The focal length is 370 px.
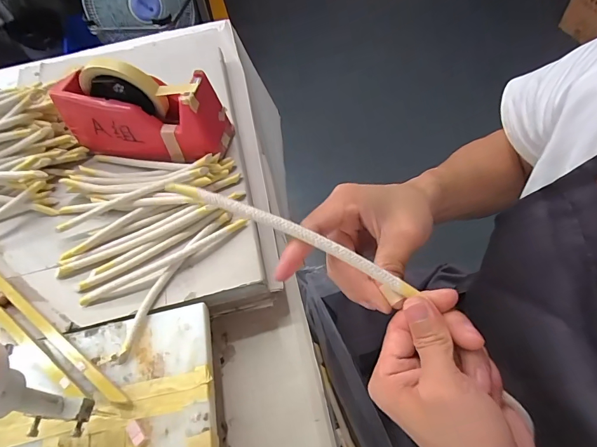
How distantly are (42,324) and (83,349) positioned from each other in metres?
0.060

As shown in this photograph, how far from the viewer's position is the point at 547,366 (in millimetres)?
270

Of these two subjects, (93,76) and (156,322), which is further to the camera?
(93,76)

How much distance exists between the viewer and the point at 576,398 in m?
0.248

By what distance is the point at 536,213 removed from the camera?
294mm

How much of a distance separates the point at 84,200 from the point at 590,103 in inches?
20.59

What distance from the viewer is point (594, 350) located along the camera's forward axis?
0.240 meters

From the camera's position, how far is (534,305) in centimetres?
28.4

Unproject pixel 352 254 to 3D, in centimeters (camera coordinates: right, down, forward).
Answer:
(3.7, 2.2, 25.8)

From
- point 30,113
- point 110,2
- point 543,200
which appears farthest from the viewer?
point 110,2

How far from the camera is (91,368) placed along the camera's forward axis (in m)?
0.346

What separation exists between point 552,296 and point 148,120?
17.37 inches

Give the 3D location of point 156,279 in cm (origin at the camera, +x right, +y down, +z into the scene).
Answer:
(-15.2, 6.0, 40.3)

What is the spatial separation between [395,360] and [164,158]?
1.208ft

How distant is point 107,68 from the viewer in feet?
1.356

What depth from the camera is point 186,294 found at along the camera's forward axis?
38.8cm

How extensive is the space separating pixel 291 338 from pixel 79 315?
223 millimetres

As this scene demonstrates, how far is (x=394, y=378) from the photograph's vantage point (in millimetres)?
244

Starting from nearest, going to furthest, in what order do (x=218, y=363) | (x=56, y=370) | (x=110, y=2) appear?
(x=56, y=370) → (x=218, y=363) → (x=110, y=2)

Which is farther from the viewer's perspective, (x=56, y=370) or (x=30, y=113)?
(x=30, y=113)

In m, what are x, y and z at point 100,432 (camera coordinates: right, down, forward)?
(-0.171, 0.180, 0.324)

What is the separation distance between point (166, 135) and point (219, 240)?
14.8 centimetres
